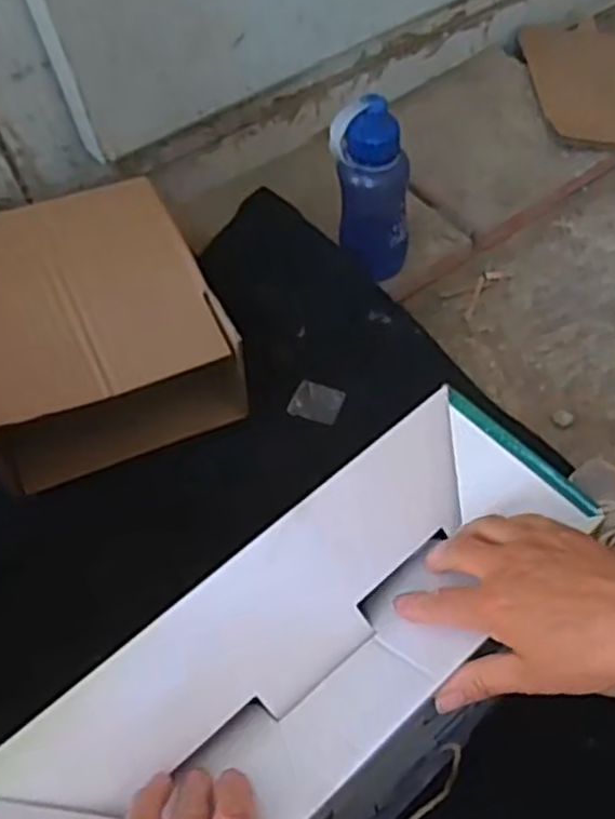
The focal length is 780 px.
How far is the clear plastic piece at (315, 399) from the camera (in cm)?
91.6
